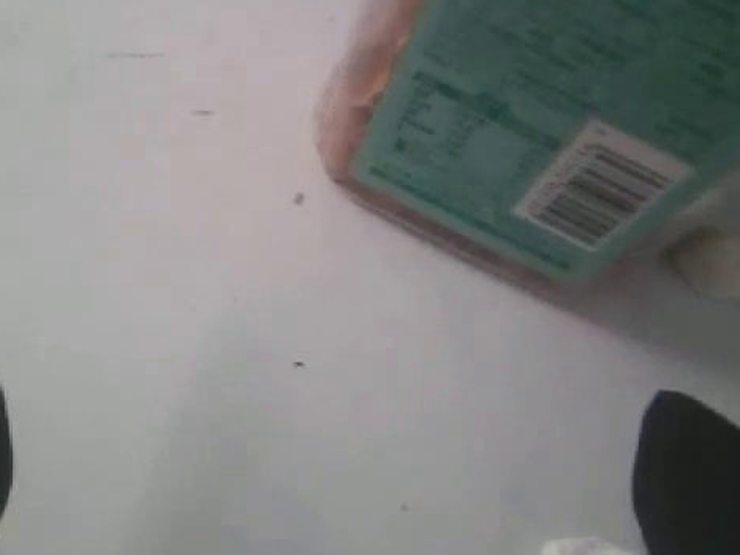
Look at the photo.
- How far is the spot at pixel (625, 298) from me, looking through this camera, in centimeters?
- 20.2 cm.
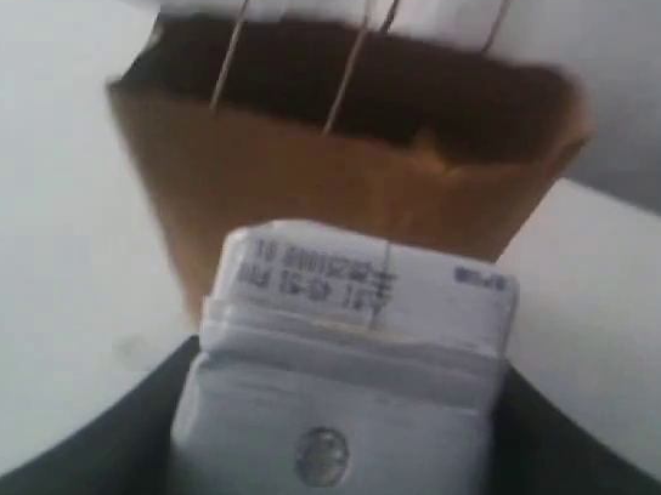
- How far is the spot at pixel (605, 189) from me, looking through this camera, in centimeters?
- 74.8 cm.
